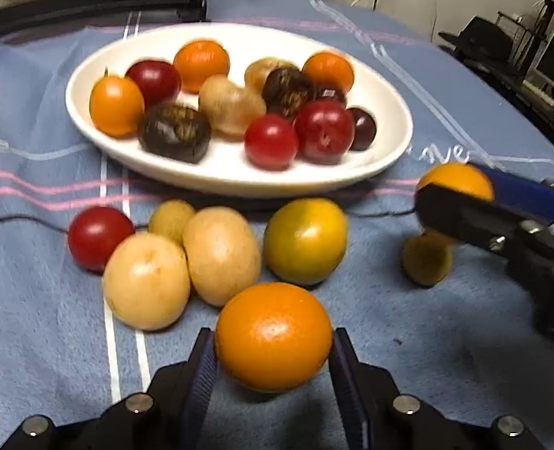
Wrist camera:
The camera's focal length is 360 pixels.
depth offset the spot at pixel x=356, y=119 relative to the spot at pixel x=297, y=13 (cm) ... -25
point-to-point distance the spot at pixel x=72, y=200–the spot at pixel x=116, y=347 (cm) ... 9
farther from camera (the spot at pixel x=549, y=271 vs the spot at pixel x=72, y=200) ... spot at pixel x=72, y=200
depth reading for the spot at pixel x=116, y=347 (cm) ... 13
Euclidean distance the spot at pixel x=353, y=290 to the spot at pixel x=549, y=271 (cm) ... 11
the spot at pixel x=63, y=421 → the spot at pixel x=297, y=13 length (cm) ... 57
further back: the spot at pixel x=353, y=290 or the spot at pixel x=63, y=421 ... spot at pixel x=353, y=290
